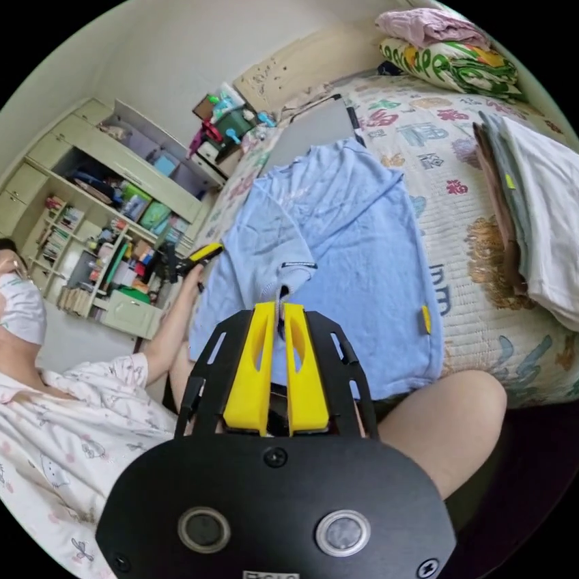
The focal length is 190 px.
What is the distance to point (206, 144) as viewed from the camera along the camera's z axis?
1.87 metres

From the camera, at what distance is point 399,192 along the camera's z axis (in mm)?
361

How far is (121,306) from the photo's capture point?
1.81 m

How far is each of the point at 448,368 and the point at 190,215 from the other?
125.86 inches

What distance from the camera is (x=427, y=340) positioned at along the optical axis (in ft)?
0.74

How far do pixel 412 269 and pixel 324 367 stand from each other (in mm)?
291

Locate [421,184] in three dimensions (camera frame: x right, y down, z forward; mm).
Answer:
(296, -241, 345)

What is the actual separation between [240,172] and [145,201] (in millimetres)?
1905

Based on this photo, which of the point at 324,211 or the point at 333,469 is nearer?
the point at 333,469

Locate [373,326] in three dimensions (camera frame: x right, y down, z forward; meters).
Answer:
(0.131, 0.054, 0.282)

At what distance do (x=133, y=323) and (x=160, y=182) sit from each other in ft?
6.52

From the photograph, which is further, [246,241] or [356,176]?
[246,241]

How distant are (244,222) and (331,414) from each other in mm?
693

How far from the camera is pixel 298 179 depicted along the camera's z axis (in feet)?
1.96

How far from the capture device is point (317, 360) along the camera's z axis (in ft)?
0.26

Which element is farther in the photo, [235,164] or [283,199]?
[235,164]

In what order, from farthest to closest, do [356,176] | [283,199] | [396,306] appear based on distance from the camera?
[283,199]
[356,176]
[396,306]

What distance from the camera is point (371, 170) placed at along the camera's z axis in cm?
42.1

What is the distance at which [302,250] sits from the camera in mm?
420

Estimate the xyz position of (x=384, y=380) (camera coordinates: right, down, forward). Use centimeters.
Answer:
(13.9, 12.7, 23.9)

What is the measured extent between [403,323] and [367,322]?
5.7 centimetres

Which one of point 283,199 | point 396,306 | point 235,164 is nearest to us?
point 396,306

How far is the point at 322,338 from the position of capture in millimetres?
92
